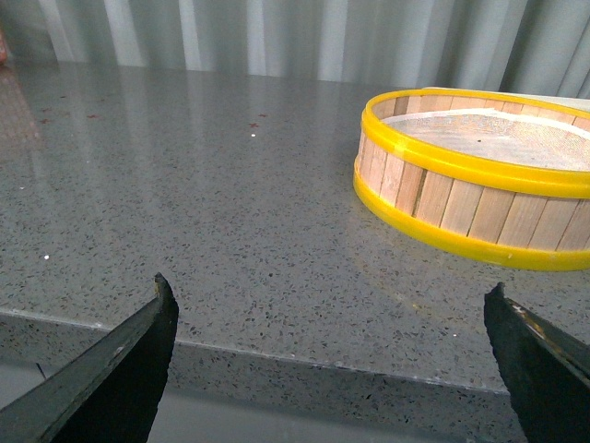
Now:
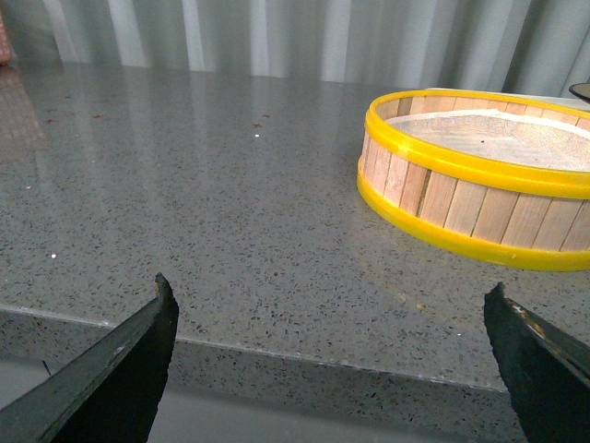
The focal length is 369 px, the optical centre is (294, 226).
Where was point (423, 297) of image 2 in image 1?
[419, 298]
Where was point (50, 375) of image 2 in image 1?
[45, 376]
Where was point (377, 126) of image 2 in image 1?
[373, 126]
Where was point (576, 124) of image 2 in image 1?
[573, 123]
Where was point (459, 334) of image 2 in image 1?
[455, 335]
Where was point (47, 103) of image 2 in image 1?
[42, 103]
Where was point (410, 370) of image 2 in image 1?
[405, 371]
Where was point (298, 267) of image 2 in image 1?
[293, 267]
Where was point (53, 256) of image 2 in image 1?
[47, 257]
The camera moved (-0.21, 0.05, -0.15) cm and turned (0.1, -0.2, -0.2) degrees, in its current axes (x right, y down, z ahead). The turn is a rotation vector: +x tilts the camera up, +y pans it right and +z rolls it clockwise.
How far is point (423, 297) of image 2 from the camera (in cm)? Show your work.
Match in image 1: (419, 298)
Lens distortion: small
Without the rotation = (419, 298) rotated by (-0.1, 0.2, 0.2) degrees = (420, 299)
Shift in x = 420 - 423 = -3 px, too small to triangulate
Depth by eye: about 21.1 cm
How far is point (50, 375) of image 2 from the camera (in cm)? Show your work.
Match in image 1: (45, 376)
Lens distortion: small
Without the rotation = (45, 376) rotated by (-0.1, 0.2, 0.2) degrees = (46, 376)
Shift in x = 46 - 50 = -4 px, too small to triangulate
Depth by eye: about 21.3 cm
